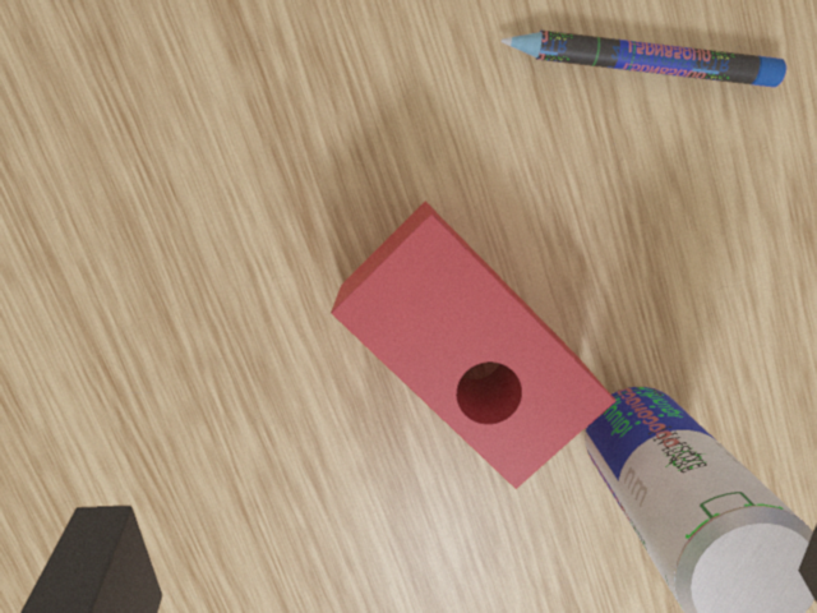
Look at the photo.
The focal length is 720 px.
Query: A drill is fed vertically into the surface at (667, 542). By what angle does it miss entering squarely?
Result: about 90 deg
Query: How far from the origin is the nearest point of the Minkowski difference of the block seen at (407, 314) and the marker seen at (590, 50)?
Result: about 0.080 meters
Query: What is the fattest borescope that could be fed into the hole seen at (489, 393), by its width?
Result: about 0.029 meters
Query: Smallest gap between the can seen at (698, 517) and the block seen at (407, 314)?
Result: about 0.022 meters
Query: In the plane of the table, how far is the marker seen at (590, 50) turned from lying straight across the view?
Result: about 6 deg
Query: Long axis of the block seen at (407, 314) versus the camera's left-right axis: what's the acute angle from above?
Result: about 45 deg
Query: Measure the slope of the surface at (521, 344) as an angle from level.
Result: about 0 deg
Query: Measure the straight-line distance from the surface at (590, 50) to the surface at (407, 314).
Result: about 0.147 meters
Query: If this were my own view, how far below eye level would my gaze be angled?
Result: about 77 deg
